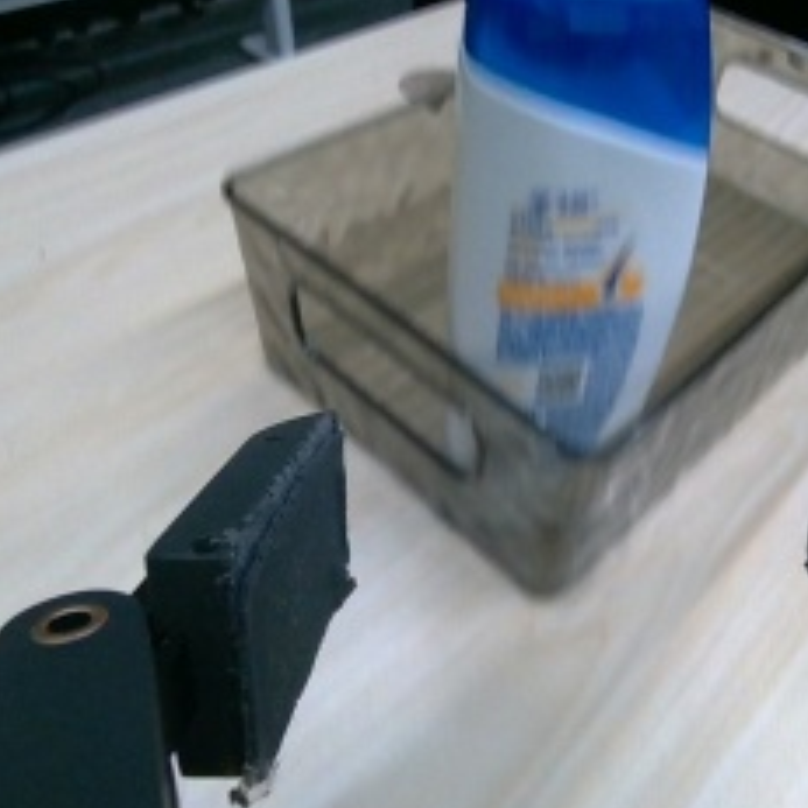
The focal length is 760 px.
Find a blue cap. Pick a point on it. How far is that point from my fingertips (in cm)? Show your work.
Where the fingertips would meet: pixel (583, 456), depth ≈ 11.2 cm
Blue cap: pixel (599, 50), depth ≈ 13.4 cm
Ahead = object depth - fingertip depth = 13.4 - 11.2 = 2.2 cm
Right of the fingertips ≈ 0.5 cm
Down from the fingertips ≈ -7.1 cm
Total distance = sqrt(ahead^2 + right^2 + down^2) = sqrt(2.2^2 + 0.5^2 + (-7.1)^2) = 7.4 cm
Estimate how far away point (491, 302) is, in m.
0.178
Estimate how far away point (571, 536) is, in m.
0.210
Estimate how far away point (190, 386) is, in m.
0.280
